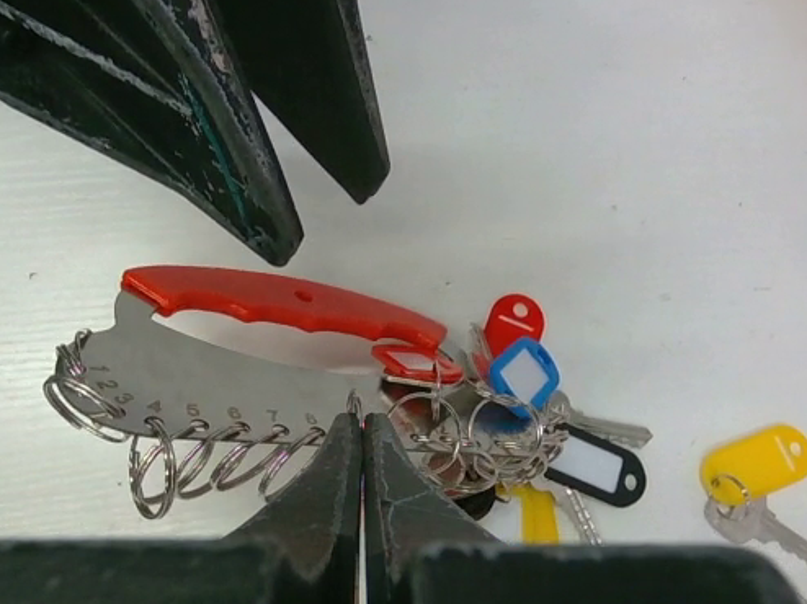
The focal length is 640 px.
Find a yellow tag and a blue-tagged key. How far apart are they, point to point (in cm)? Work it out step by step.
Yellow tag: at (773, 457), depth ≈ 24.4 cm
Blue-tagged key: at (512, 368), depth ≈ 21.4 cm
Gap across the image ≈ 11.4 cm
Depth gap = 24.4 − 21.4 = 3.0 cm
Straight-line distance = √(gap across the image² + depth gap²) = √(11.4² + 3.0²) = 11.8 cm
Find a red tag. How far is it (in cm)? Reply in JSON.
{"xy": [515, 317], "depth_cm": 24.9}
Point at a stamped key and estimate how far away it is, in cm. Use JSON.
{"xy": [740, 523], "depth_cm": 23.9}
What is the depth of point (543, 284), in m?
0.256
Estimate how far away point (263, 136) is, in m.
0.124
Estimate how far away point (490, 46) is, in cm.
27.9
